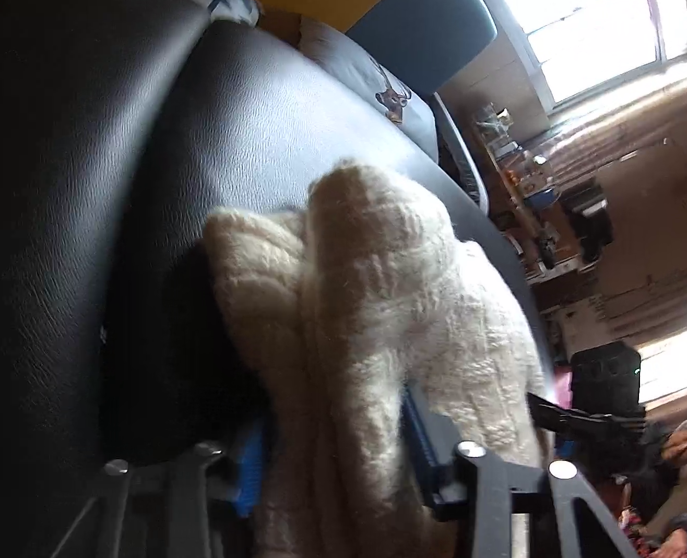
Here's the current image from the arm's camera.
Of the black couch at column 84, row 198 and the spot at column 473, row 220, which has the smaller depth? The black couch at column 84, row 198 is closer to the camera.
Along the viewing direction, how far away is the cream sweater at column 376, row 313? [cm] Depth: 10.7 cm.
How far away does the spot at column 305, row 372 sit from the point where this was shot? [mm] It's about 108 mm away.
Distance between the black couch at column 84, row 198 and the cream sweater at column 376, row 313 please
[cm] About 13.8 cm, straight-line.
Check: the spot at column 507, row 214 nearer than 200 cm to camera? yep
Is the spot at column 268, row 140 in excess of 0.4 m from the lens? nope
